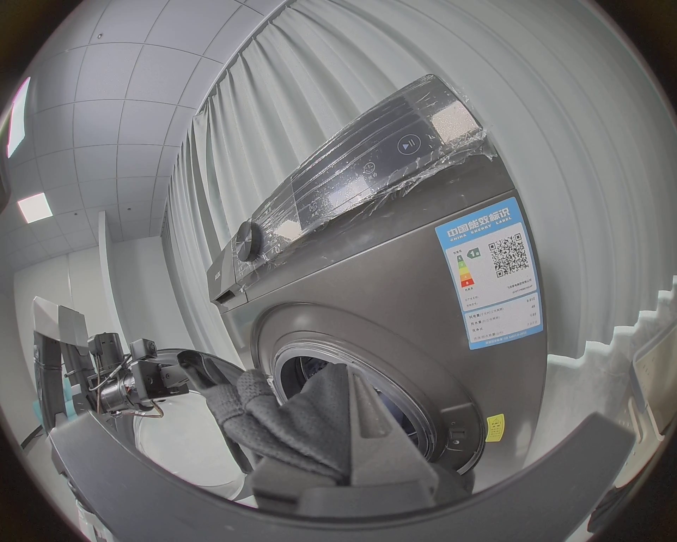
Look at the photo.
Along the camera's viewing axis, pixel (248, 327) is 34 cm out.
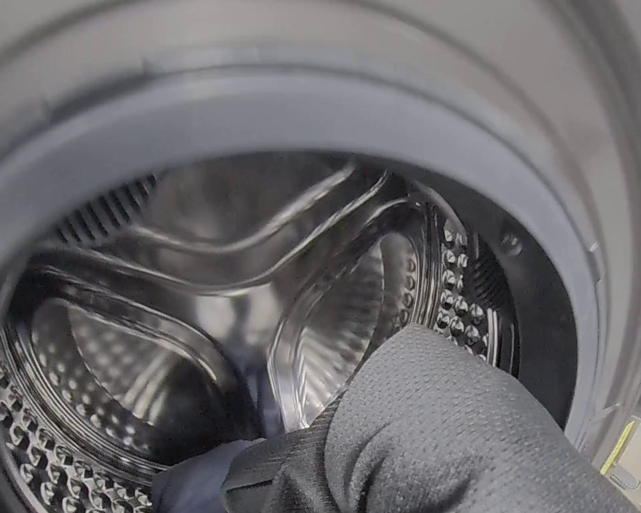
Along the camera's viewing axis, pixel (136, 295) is 34 cm out.
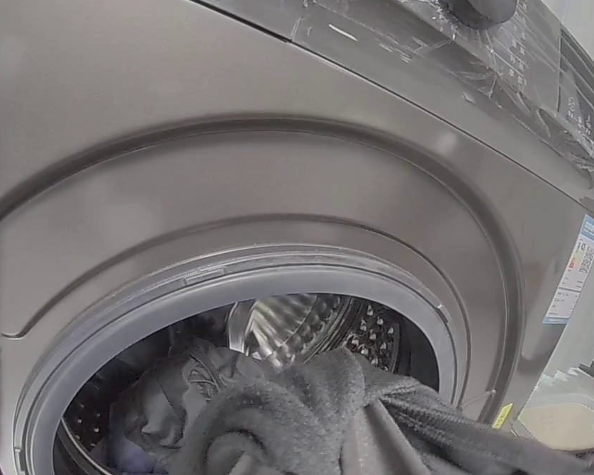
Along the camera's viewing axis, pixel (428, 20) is 15 cm out.
